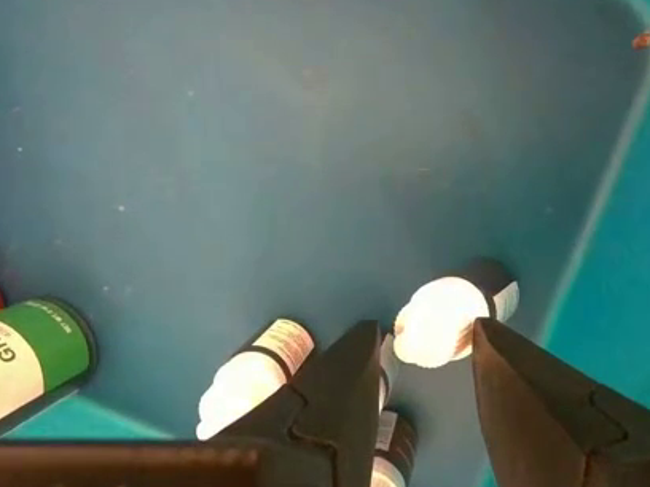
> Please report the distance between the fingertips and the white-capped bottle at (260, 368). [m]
0.045 m
